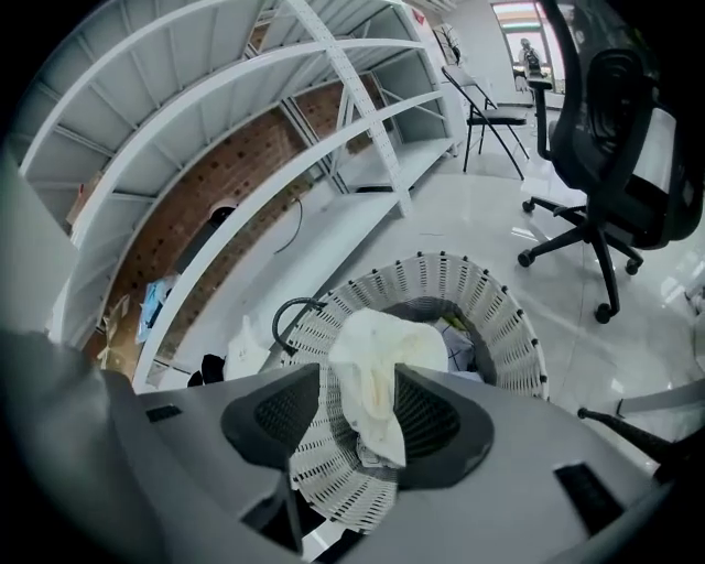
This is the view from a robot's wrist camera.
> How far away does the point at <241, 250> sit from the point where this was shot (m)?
1.004 metres
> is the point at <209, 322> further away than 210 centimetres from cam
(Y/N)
N
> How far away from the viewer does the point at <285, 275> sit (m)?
0.874 metres
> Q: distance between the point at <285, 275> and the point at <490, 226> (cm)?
107.2 centimetres
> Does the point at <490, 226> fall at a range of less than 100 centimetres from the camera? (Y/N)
Y
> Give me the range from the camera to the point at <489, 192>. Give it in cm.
74.7 centimetres
